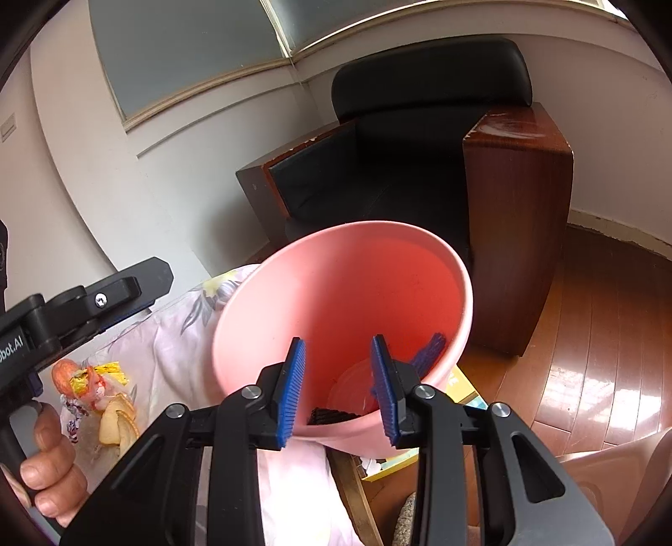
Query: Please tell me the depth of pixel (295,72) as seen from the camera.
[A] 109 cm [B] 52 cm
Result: [A]
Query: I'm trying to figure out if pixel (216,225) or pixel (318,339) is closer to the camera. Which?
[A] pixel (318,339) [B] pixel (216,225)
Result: [A]
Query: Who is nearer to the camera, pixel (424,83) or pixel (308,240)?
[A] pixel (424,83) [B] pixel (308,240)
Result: [B]
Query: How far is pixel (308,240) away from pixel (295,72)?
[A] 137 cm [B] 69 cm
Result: [A]
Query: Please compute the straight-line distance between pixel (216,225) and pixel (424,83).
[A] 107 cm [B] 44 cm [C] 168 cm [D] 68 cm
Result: [A]
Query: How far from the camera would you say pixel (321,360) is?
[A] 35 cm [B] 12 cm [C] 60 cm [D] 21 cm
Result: [A]
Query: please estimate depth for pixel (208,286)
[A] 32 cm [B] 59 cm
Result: [A]
